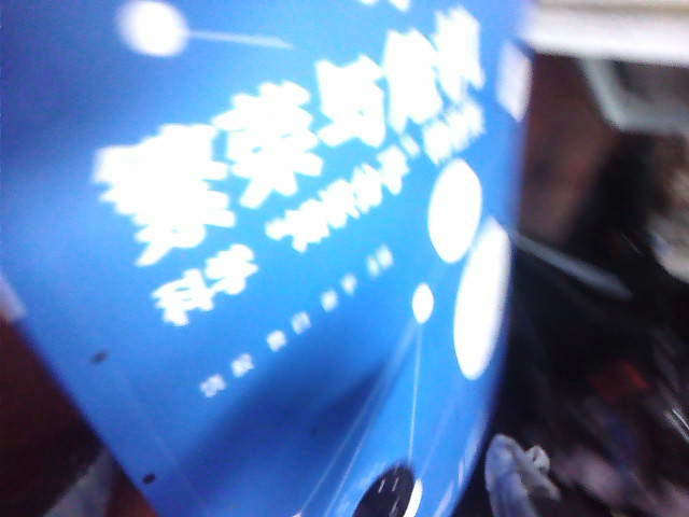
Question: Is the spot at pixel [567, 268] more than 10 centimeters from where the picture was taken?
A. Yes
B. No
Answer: A

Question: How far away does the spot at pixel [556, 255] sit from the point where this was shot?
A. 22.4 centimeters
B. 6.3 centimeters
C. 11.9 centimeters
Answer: A

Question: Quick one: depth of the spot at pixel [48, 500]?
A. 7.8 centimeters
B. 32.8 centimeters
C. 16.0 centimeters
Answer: A

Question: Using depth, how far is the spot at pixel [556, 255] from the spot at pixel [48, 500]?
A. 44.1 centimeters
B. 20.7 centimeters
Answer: B

